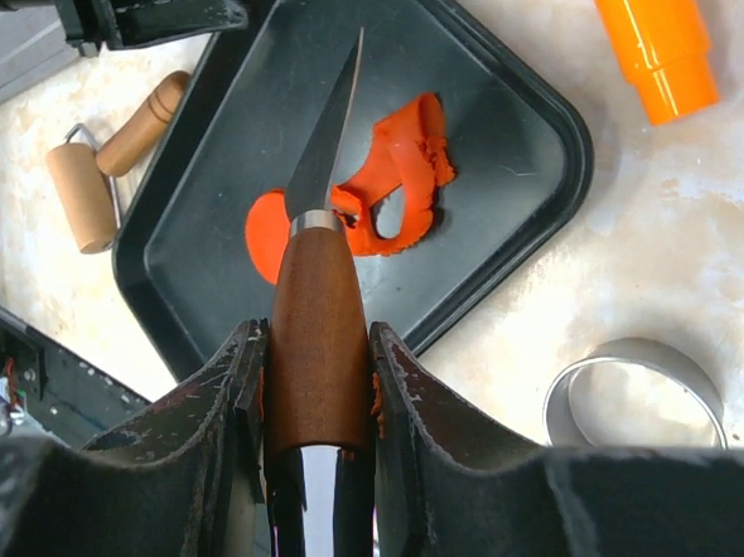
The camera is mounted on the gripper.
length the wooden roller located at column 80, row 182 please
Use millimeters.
100
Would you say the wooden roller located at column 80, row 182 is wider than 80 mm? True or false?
false
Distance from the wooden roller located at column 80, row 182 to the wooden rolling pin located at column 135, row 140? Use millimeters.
96
